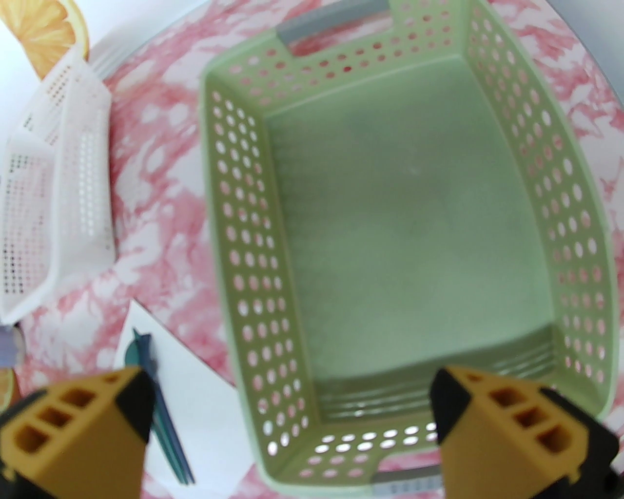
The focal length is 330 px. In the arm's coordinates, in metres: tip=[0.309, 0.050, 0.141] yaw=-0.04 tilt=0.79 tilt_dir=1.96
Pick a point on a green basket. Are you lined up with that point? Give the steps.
Green basket: pixel (408, 217)
Going straight down, the gripper lands at: (371, 344)
Offset right in the image ≈ 0.030 m
Offset up in the image ≈ 0.087 m
Image right, in the arm's axes = (cos(yaw), sin(yaw)) = (cos(-0.04), sin(-0.04)) = (0.999, -0.040)
Image up, in the arm's axes = (-sin(yaw), cos(yaw)) = (0.040, 0.999)
Move = offset right · image right + offset up · image up = 0.030 · (0.999, -0.040) + 0.087 · (0.040, 0.999) = (0.033, 0.086) m
Target = tip + move = (0.309, 0.050) + (0.033, 0.086) = (0.342, 0.136) m
Distance to move = √(0.033² + 0.086²) = 0.092 m
Lined up (within 0.02 m)? 0.092 ≥ 0.02, so no
